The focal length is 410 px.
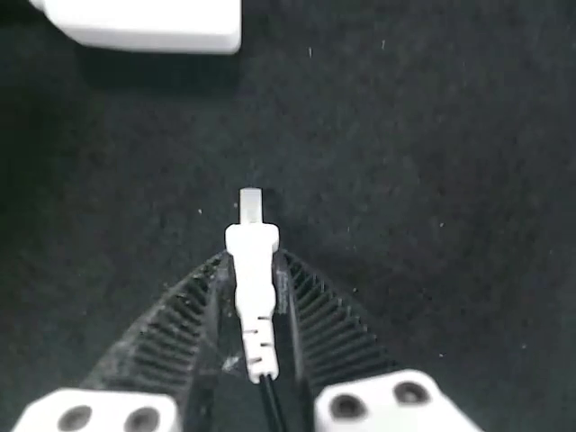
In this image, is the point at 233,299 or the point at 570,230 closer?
the point at 233,299

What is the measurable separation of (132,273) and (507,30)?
142 millimetres

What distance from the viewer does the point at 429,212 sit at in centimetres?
13.5

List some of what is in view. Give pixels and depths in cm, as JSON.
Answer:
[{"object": "slim white two-prong plug", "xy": [252, 271], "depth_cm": 11.6}, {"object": "white outlet", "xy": [144, 22], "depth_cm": 10.0}]

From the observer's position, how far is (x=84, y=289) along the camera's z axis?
0.411ft

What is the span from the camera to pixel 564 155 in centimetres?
13.9

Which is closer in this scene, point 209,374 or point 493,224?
point 209,374

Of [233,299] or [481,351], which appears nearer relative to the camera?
[233,299]

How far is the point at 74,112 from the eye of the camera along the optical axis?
0.12 meters

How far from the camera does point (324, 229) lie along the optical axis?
5.17 inches

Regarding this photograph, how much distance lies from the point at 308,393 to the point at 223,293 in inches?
1.57

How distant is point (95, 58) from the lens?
0.391 feet

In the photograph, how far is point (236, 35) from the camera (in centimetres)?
10.9

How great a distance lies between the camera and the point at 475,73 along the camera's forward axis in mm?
133

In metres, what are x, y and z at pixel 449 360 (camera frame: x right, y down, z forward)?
(0.057, 0.051, 0.139)

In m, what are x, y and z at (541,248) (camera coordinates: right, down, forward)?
(0.089, 0.013, 0.141)

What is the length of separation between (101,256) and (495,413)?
14.3 cm

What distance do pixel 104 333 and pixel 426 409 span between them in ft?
0.32
